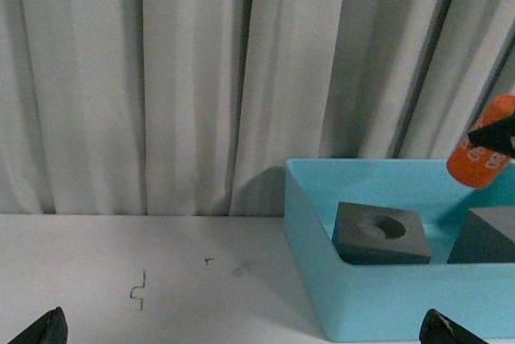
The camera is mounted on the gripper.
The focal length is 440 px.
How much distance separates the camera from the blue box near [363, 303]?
15.7 inches.

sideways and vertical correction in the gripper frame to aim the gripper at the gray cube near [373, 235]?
7.0 inches to the right, 6.6 inches down.

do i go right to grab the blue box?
Yes.

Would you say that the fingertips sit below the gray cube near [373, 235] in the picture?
Yes.

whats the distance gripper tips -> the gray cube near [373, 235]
15.4 inches.

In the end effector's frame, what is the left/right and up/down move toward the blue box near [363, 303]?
5.8 inches to the right, 7.6 inches down.

